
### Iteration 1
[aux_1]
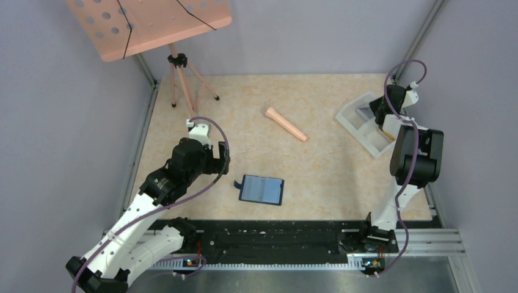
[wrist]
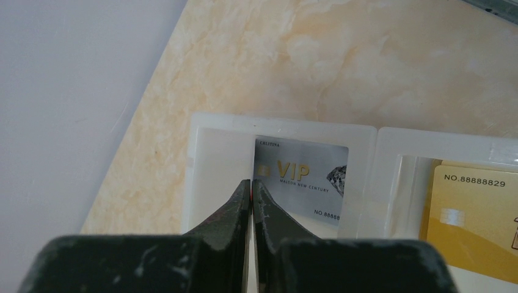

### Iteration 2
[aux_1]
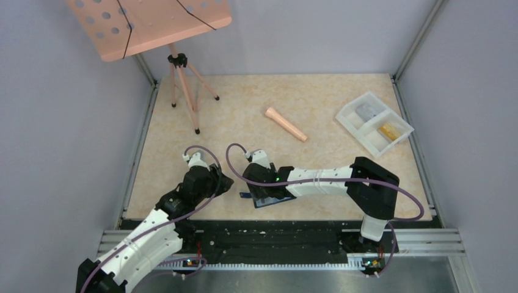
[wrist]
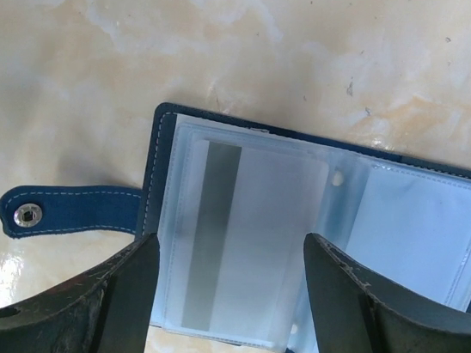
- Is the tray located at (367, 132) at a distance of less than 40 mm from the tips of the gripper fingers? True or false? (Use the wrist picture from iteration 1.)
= false
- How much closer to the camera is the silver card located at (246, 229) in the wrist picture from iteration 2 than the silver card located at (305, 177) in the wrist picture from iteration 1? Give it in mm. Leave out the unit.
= 27
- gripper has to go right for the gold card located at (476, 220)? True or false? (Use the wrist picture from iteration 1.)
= true
